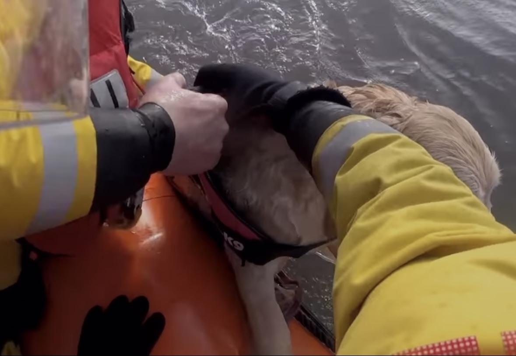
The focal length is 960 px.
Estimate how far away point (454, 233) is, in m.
1.089
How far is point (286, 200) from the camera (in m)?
1.663
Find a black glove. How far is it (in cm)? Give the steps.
Location: (260, 92)
Edge pixels: (195, 79), (349, 106)
Size in pixels = √((349 − 195)² + (106 − 79)²) = 156 px
True size ≈ 23.8 cm
Depth = focal length × true size / size in pixels = 960 × 23.8 / 156 = 146.5 cm
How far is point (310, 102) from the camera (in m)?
1.358
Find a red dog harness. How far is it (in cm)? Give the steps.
Location: (244, 229)
Edge pixels: (198, 176), (296, 257)
Size in pixels = √((296 − 198)² + (257 − 176)²) = 127 px
True size ≈ 21.1 cm
Depth = focal length × true size / size in pixels = 960 × 21.1 / 127 = 159.5 cm
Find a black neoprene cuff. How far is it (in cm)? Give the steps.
Location: (158, 133)
Edge pixels: (151, 103), (166, 167)
Size in pixels = √((166 − 151)² + (167 − 103)²) = 66 px
True size ≈ 9.1 cm
Depth = focal length × true size / size in pixels = 960 × 9.1 / 66 = 132.4 cm
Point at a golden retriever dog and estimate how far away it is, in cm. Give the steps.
Location: (304, 205)
Edge pixels: (228, 252), (451, 110)
Size in pixels = √((451 − 228)² + (252 − 110)²) = 264 px
True size ≈ 45.5 cm
Depth = focal length × true size / size in pixels = 960 × 45.5 / 264 = 165.5 cm
